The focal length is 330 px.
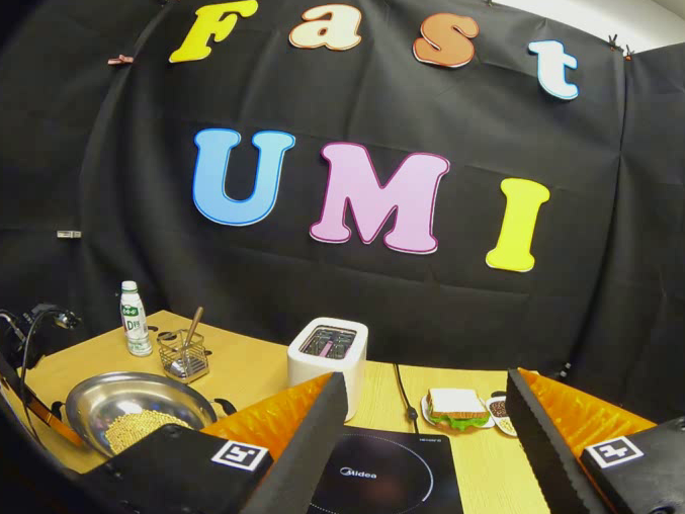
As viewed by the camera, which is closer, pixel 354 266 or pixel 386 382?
pixel 386 382

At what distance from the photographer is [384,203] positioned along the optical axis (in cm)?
90.7

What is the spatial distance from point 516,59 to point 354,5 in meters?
0.634

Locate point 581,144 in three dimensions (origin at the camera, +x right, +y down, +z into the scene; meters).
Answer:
(0.751, -0.413, 0.787)

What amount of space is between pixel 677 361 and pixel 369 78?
135.6cm

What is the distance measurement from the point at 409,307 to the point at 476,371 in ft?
0.948

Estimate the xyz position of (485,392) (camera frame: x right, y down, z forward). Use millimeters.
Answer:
(310, 369, 655)

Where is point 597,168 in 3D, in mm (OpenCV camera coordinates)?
(812, -322, 786)

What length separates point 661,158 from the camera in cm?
60.9

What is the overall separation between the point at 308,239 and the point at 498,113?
72.4cm

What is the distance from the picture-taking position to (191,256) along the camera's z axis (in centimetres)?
98.6

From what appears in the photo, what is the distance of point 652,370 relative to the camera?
1.890 ft

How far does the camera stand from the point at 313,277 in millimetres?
967

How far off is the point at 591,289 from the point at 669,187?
47.3 centimetres

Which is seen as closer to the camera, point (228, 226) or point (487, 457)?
point (487, 457)

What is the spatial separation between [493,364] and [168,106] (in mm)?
1434

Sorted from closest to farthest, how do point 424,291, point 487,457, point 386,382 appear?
point 487,457, point 386,382, point 424,291

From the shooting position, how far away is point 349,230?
932mm

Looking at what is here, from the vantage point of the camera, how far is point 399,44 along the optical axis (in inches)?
33.48

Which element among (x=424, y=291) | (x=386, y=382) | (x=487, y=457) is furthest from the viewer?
(x=424, y=291)

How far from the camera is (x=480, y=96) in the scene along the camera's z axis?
832 mm

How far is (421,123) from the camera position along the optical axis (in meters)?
0.869

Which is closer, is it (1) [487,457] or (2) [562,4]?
(1) [487,457]
